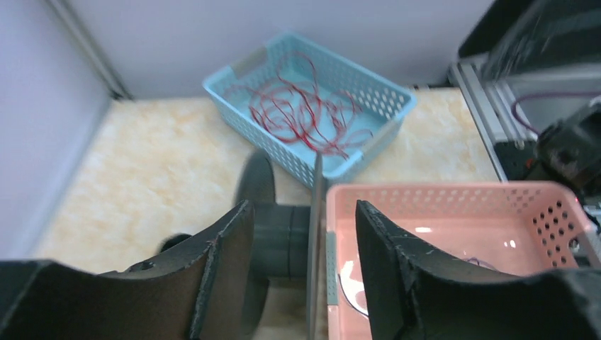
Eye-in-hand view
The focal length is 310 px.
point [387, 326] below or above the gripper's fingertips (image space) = below
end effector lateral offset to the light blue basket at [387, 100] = right 13.7 cm
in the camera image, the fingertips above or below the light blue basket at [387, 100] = below
